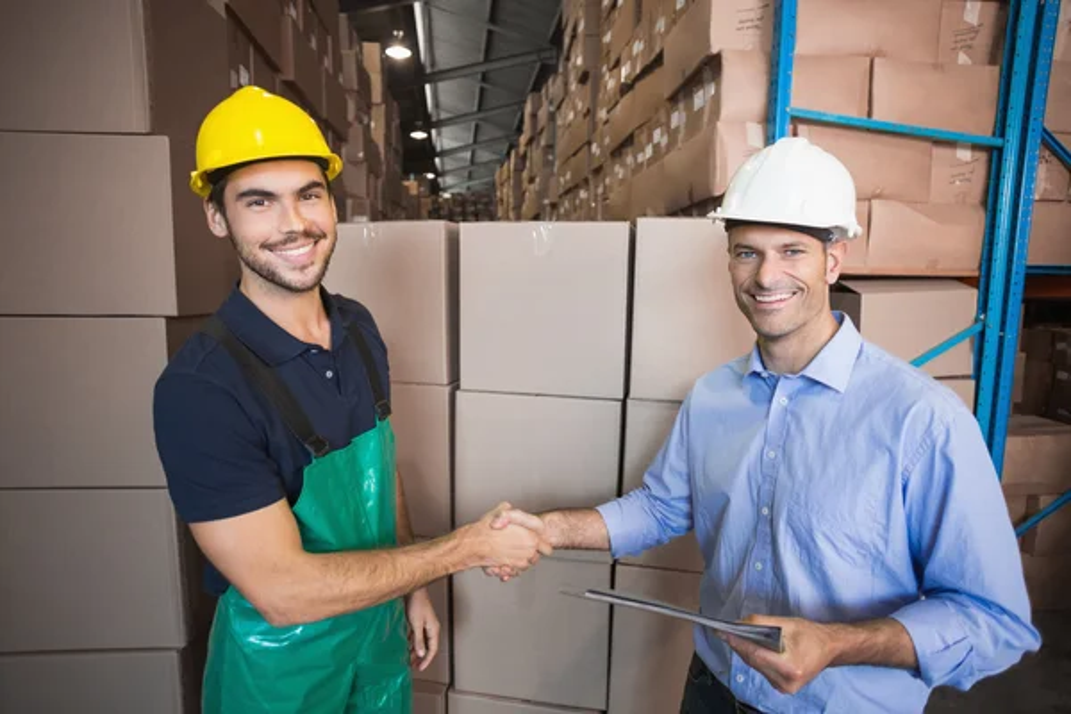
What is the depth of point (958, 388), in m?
2.701
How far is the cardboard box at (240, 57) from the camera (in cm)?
263.8
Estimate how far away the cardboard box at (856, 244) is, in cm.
248.4
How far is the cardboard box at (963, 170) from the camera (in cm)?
260.3
